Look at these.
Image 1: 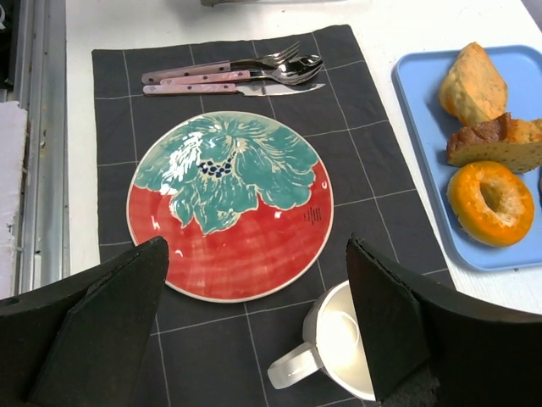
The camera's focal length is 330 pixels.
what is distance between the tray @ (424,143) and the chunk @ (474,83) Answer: about 8.8 cm
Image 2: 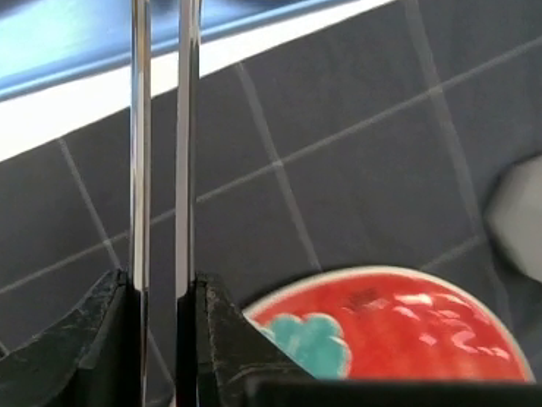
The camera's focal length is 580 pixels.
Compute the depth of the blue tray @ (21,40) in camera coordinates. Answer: about 25.7 cm
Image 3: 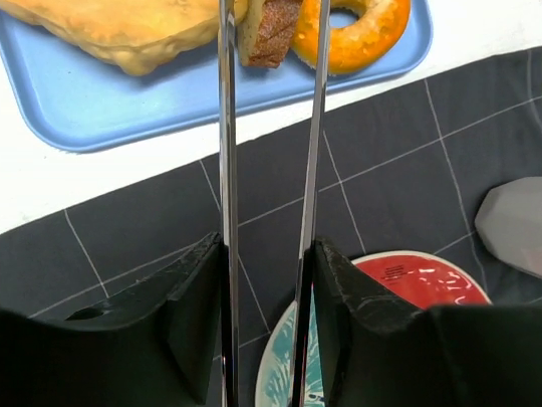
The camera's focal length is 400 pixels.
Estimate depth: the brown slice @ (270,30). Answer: about 23.0 cm
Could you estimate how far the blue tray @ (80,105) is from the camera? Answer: about 27.3 cm
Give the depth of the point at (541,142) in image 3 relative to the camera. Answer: about 34.3 cm
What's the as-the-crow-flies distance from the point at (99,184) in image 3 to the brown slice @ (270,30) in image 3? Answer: about 15.8 cm
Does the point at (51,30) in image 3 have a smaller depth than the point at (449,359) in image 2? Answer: yes
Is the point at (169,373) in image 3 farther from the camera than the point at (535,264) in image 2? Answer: no
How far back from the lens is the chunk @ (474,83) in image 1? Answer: about 39.2 cm
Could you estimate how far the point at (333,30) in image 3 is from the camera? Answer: about 26.9 cm
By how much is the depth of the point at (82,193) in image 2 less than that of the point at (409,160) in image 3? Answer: 5.0 cm
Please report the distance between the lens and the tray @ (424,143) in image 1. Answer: about 41.0 cm
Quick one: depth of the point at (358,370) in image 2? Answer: about 32.1 cm
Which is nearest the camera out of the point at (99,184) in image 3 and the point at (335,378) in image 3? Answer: the point at (335,378) in image 3
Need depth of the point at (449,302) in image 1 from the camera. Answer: about 7.8 cm
